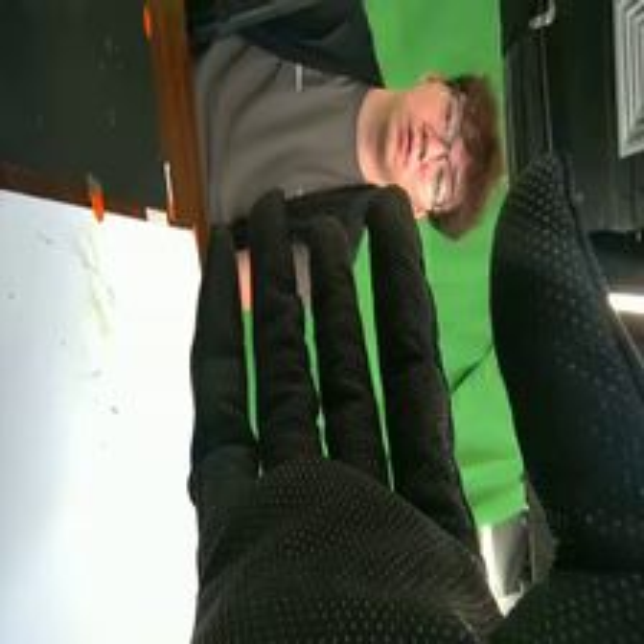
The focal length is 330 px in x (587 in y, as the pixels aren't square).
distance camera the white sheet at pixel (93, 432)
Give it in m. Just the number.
0.215
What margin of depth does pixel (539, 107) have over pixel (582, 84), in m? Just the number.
0.329
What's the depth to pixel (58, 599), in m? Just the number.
0.177
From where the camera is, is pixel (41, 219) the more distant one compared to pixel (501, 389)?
no
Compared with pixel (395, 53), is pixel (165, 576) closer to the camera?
yes
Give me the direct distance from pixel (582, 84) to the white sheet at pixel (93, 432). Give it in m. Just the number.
2.748
